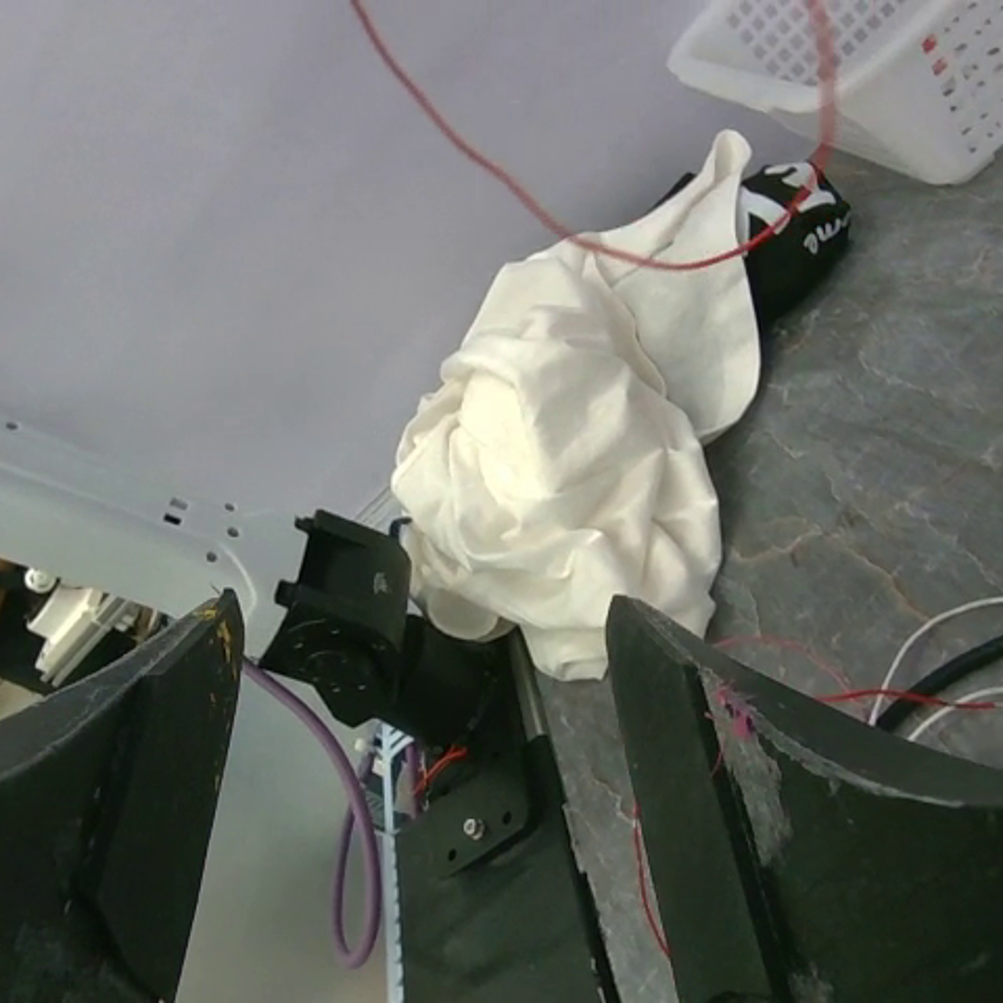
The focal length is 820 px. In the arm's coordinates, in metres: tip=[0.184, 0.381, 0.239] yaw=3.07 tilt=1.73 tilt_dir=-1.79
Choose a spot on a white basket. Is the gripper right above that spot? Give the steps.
White basket: at (945, 78)
Going straight down, the gripper lands at: (950, 988)
Error right in the image: about 0.195 m
Error up in the image: about 0.311 m
Image right, in the arm's axes = (cos(yaw), sin(yaw)) = (cos(3.07), sin(3.07)) = (-0.997, 0.072)
Image up, in the arm's axes = (-sin(yaw), cos(yaw)) = (-0.072, -0.997)
Move = error right * image right + error up * image up = 0.195 * (-0.997, 0.072) + 0.311 * (-0.072, -0.997) = (-0.217, -0.296) m
Goal = tip + move = (0.184, 0.381) + (-0.217, -0.296) = (-0.033, 0.085) m
Distance to move = sqrt((-0.217)^2 + (-0.296)^2) = 0.367 m
Lined up (within 0.02 m)? 0.367 >= 0.02, so no
